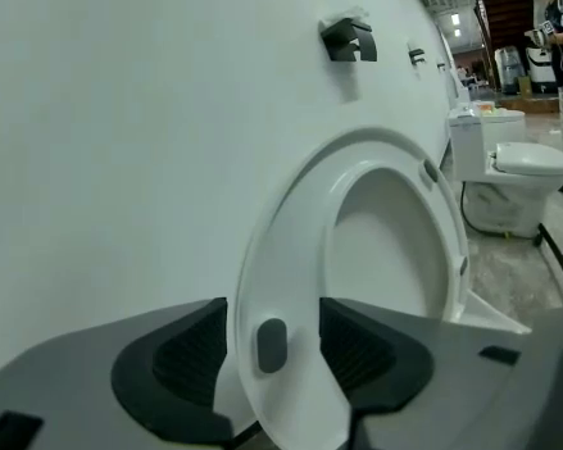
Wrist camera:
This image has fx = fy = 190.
How far from the camera would you say the spot at pixel (227, 280) is?
[A] 37.8 centimetres
[B] 15.4 centimetres
[C] 24.1 centimetres
Answer:
[A] 37.8 centimetres
Is it the spot at pixel (141, 259) or the spot at pixel (403, 230) that's closer to the camera?
[A] the spot at pixel (403, 230)
[B] the spot at pixel (141, 259)
Answer:
[A] the spot at pixel (403, 230)
distance camera the spot at pixel (280, 148)
[A] 18.7 centimetres
[B] 40.8 centimetres
Answer:
[B] 40.8 centimetres
Between the spot at pixel (371, 54) and the spot at pixel (160, 90), which is further from where the shot was taken?
[A] the spot at pixel (160, 90)
[B] the spot at pixel (371, 54)
Answer:
[B] the spot at pixel (371, 54)
Give me the direct distance from the spot at pixel (371, 54) to the spot at pixel (403, 230).
[A] 122.4 centimetres
[B] 61.5 centimetres
[C] 30.9 centimetres
Answer:
[B] 61.5 centimetres
distance from the spot at pixel (280, 148) to the spot at pixel (141, 259)?
[A] 35.2 centimetres
[B] 19.7 centimetres
Answer:
[A] 35.2 centimetres
I want to know how far the spot at pixel (326, 125) is from the camera.
[A] 112.3 centimetres
[B] 73.7 centimetres
[C] 48.3 centimetres
[D] 31.7 centimetres
Answer:
[C] 48.3 centimetres
